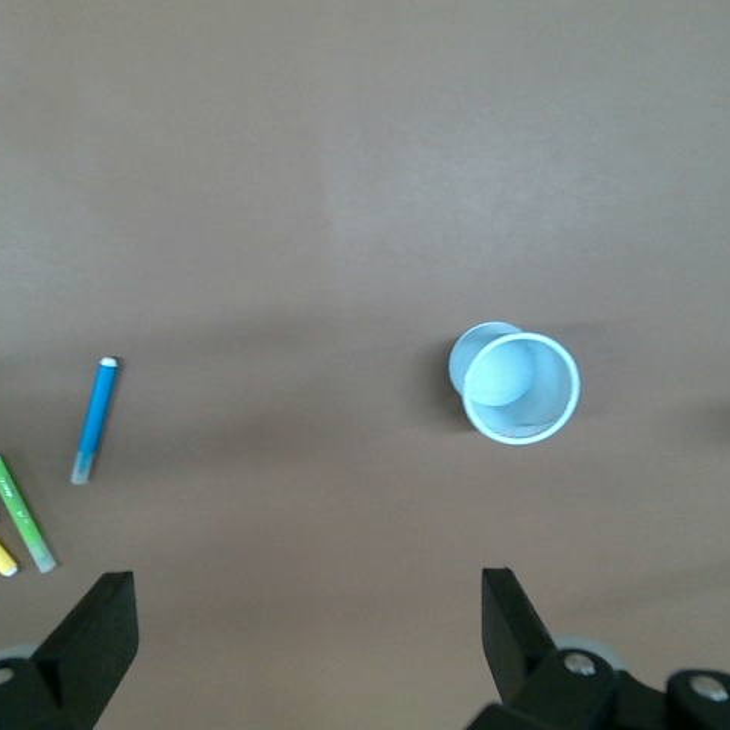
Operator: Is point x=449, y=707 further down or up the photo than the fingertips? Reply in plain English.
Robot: In the photo, point x=449, y=707 appears further down.
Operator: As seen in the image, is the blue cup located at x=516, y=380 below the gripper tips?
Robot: No.
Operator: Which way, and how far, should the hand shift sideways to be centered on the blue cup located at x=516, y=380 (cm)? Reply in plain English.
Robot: In the left-right direction, the blue cup located at x=516, y=380 is displaced from the claw by 16.9 cm to the right.
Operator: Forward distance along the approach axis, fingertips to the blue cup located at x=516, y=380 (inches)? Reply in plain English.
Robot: In the pointing direction, the distance still to close between the jaws and the blue cup located at x=516, y=380 is 15.1 in.
